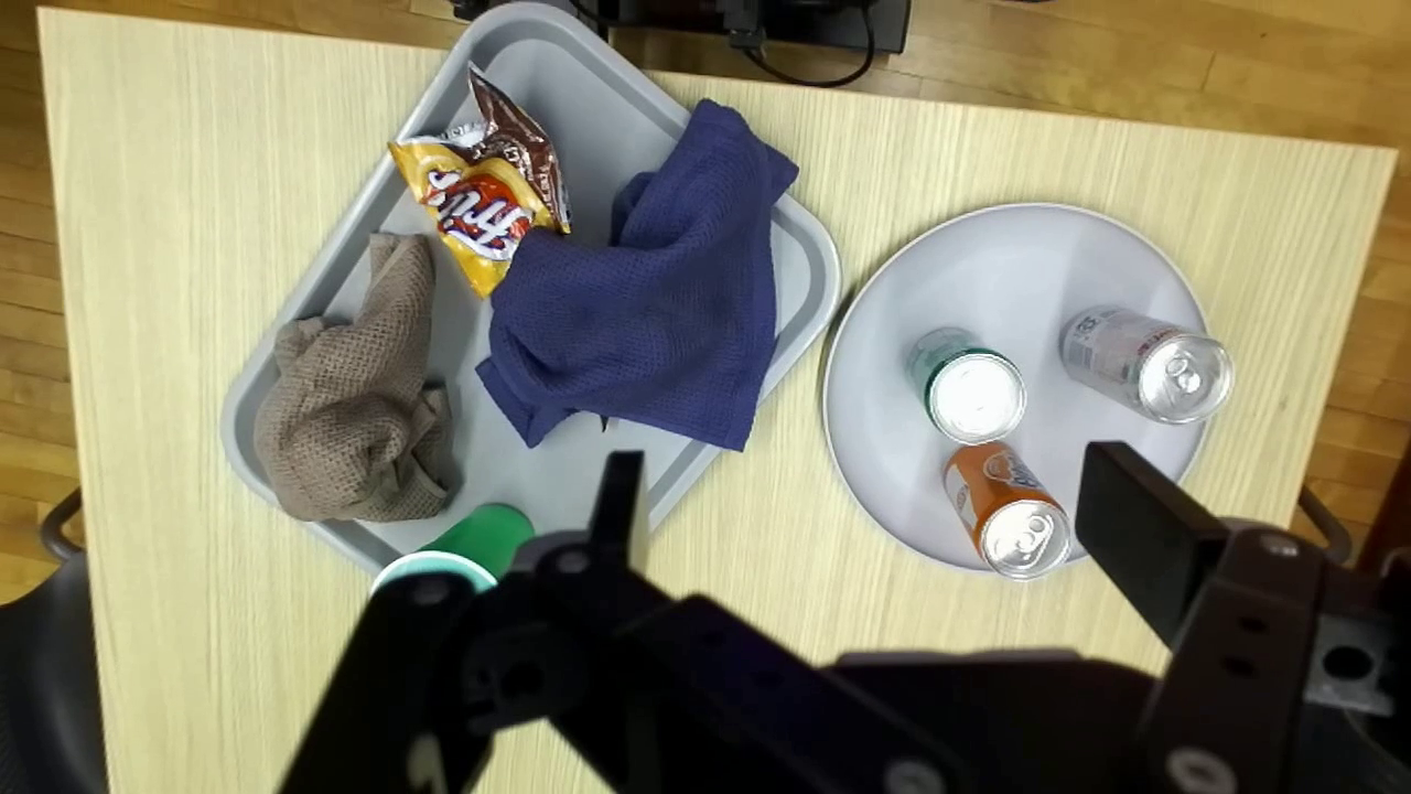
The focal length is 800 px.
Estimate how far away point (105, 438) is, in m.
0.616
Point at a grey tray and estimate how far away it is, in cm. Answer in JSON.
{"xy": [529, 56], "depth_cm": 53.5}
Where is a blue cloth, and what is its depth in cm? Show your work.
Location: (652, 310)
Opposite edges: (512, 261), (776, 292)
Span in pixels = √((776 - 512)² + (292 - 261)²) = 266 px
Real span ≈ 17.7 cm
Distance from the camera = focal length × real span / span in pixels = 800 × 17.7 / 266 = 53.2 cm
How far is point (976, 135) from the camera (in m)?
0.532
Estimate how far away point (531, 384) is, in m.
0.524
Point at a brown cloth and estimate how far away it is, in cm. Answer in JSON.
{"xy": [354, 418], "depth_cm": 52.5}
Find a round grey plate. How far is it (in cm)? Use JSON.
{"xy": [882, 441], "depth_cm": 58.2}
